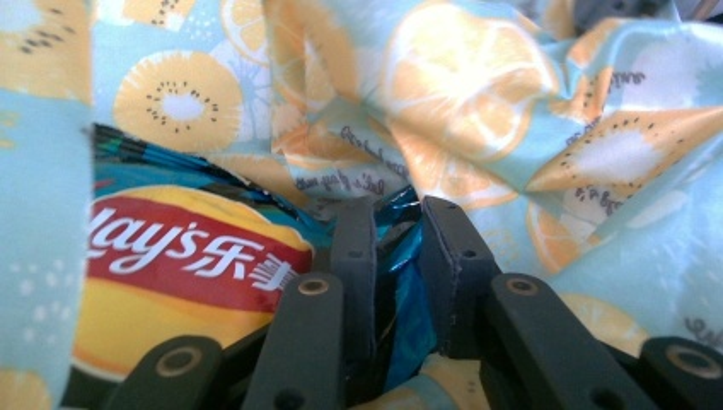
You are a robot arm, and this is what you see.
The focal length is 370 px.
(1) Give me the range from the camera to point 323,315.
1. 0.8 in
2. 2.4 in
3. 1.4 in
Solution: 2
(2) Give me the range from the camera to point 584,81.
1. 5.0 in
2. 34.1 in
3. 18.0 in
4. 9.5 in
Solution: 1
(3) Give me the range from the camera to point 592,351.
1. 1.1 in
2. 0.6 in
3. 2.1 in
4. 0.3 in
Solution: 3
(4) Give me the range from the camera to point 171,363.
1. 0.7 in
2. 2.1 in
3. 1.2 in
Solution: 2
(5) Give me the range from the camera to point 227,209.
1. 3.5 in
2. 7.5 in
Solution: 1
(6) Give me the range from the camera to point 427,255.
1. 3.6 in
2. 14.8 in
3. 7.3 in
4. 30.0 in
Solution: 1
